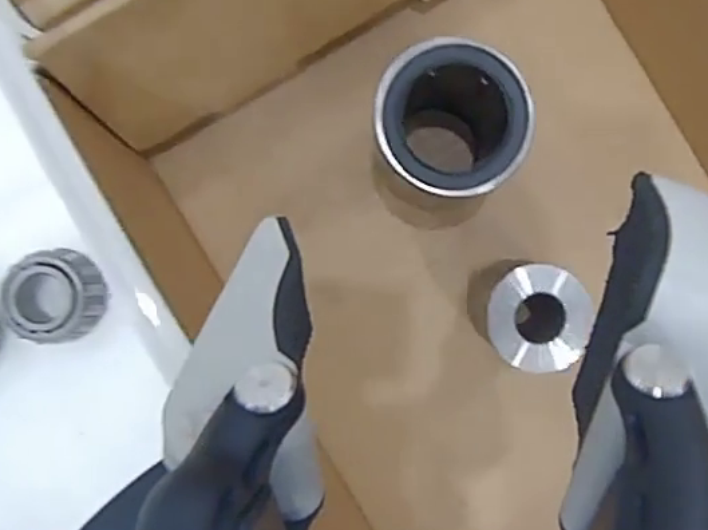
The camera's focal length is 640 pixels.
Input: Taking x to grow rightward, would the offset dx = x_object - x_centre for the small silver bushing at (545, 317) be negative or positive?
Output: Positive.
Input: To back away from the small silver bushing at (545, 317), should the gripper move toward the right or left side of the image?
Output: Left.
